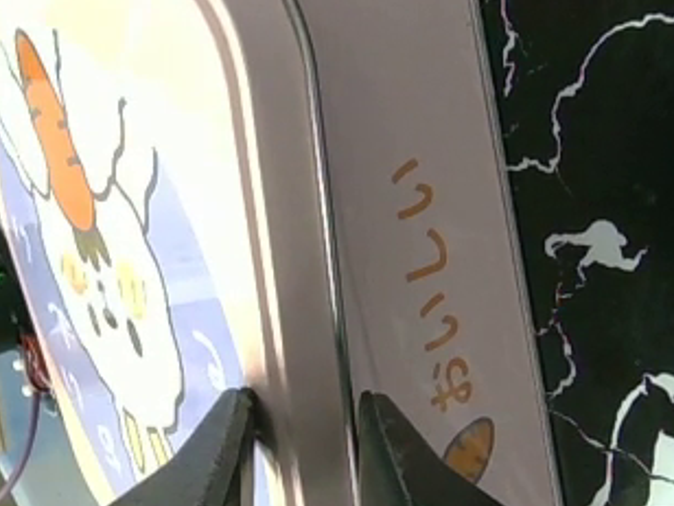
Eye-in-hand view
- What's the camera's distance to the pink square metal tin at (451, 156) (centimetres)?
- About 16.4 cm.
- What is the depth value of the point at (659, 165) (centimetres)?
- It's 15.2 cm away.
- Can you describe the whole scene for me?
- Two dark gripper fingertips reach in from the bottom edge, over a shiny pinkish container with rounded edges. Its lid has a cartoon white rabbit and an orange carrot, and its side has brown Japanese-style lettering. To the right is a black surface with white marble-like veins, and a few blurry items, including a thin cord, are at the lower left.
- If I drew a straight line from the pink square metal tin at (451, 156) to the point at (659, 165), how long would it be (centimetres)?
- About 3.7 cm.
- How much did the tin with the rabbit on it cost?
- I can't tell its price from the photo.
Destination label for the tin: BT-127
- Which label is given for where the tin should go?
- BT-127
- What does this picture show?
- A close-up from a gripper's camera shows a pinkish tin with a cartoon white rabbit and a carrot on its lid, beside a black surface with white veins.
